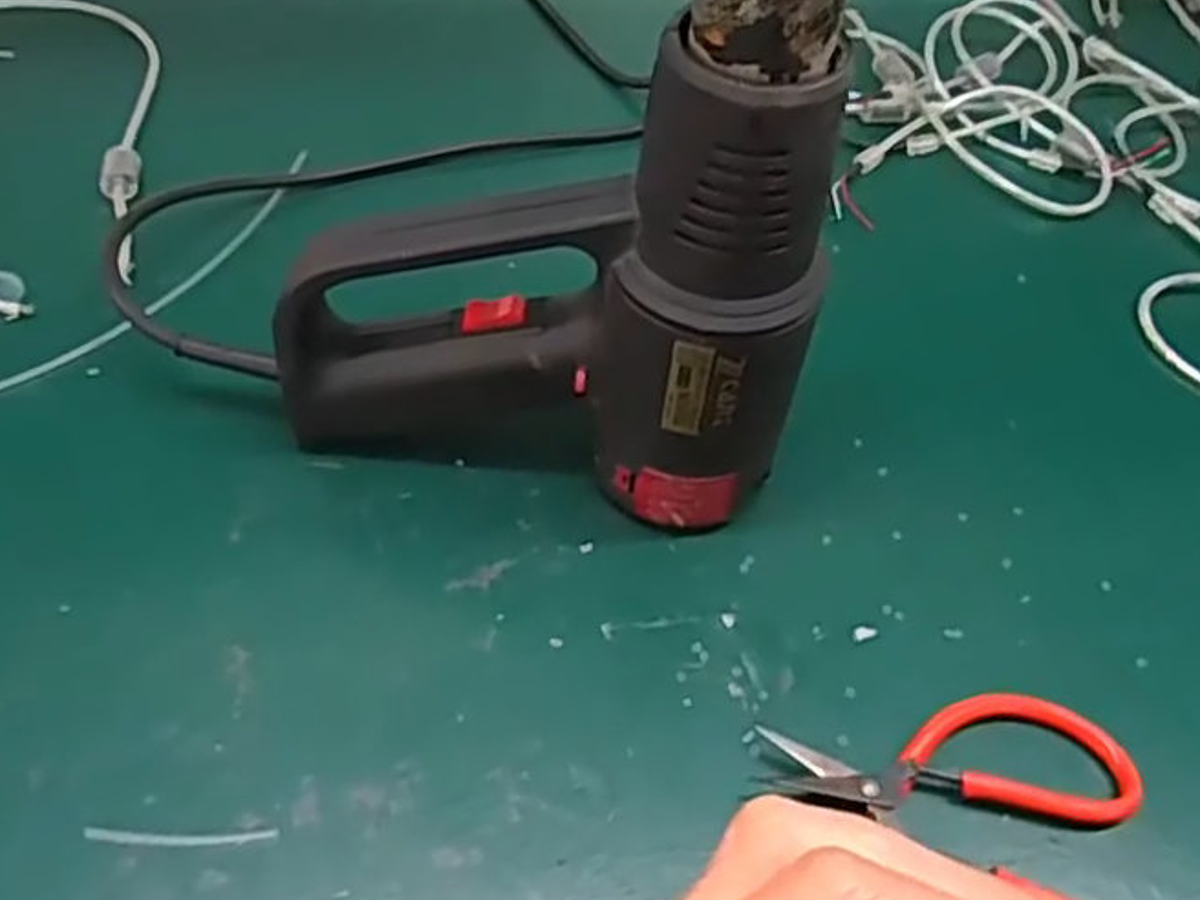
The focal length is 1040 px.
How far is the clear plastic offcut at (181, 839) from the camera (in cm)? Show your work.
Endpoints: (85, 836), (276, 838)
True size ≈ 5.4 cm
Size in the image = √((276 − 85)² + (838 − 836)²) = 191 px
Depth = focal length × true size / size in the image = 1040 × 5.4 / 191 = 29.4 cm
